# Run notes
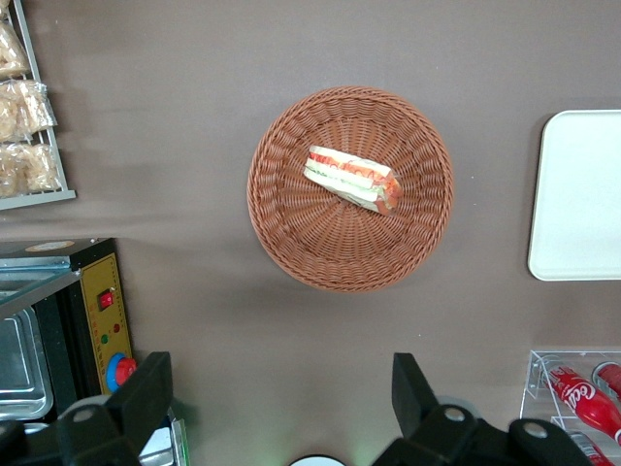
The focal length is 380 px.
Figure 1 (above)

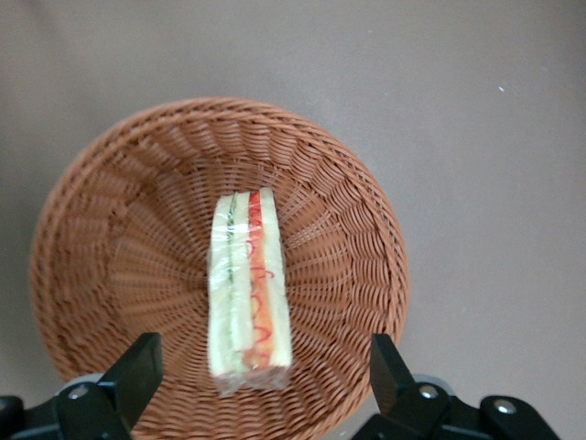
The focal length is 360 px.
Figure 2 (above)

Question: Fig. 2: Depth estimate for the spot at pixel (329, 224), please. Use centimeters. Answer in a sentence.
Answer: Seen from the camera, the spot at pixel (329, 224) lies at a depth of 31.3 cm.

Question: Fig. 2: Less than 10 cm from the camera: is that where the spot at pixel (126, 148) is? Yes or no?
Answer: No.

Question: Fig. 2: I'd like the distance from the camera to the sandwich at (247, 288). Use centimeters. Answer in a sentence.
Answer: The estimated depth of the sandwich at (247, 288) from the camera is 23.2 cm.

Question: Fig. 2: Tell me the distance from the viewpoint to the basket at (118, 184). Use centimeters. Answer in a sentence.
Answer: The estimated depth of the basket at (118, 184) from the camera is 28.6 cm.

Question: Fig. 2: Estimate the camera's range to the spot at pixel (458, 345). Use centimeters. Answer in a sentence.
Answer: From where the picture was taken, the spot at pixel (458, 345) is about 34.1 cm away.

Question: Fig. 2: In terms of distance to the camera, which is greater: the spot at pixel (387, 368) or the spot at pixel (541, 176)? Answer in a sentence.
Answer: Of the spot at pixel (387, 368) and the spot at pixel (541, 176), the one sitting further away is the spot at pixel (541, 176).

